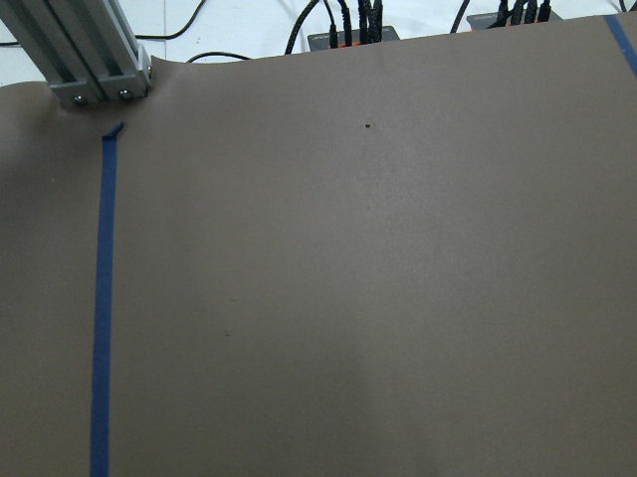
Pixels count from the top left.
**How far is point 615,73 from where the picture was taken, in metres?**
0.355 metres

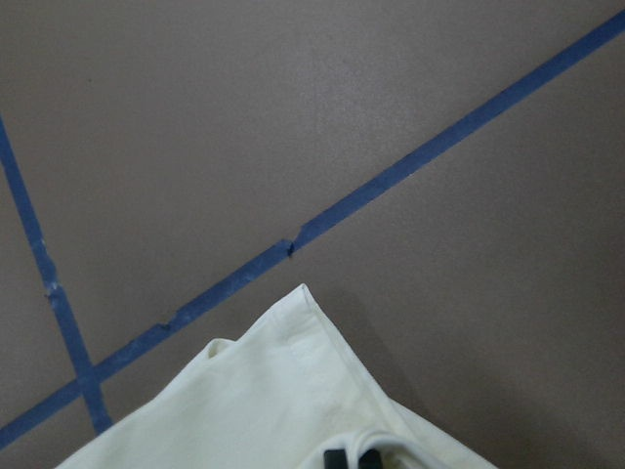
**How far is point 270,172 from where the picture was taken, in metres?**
0.254 metres

